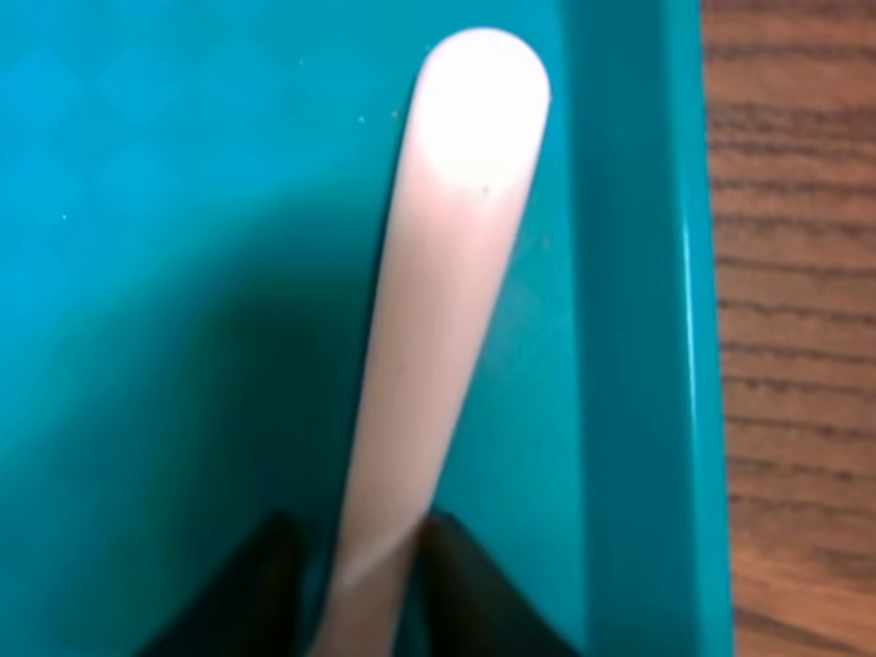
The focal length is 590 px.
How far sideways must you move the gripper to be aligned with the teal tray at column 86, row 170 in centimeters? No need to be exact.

5 cm left

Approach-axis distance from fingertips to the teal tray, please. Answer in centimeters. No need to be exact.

approx. 4 cm

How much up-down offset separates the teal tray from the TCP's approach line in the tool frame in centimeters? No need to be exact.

5 cm up

